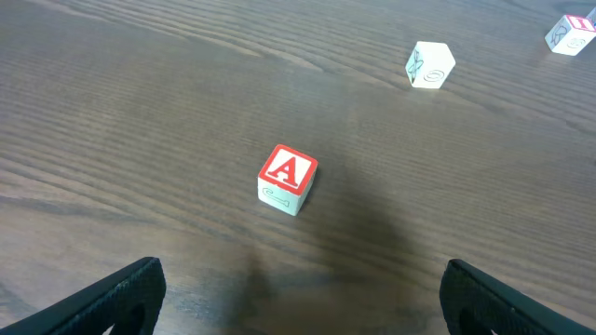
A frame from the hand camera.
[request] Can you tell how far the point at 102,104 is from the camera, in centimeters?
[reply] roughly 24.0 centimeters
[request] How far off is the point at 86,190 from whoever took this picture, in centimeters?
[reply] roughly 20.1 centimeters
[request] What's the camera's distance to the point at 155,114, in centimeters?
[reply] roughly 24.0 centimeters
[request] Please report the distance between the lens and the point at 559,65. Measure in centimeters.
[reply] roughly 33.9 centimeters
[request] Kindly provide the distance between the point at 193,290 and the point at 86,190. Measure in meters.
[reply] roughly 0.102 meters
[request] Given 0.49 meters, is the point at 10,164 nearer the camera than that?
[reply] yes
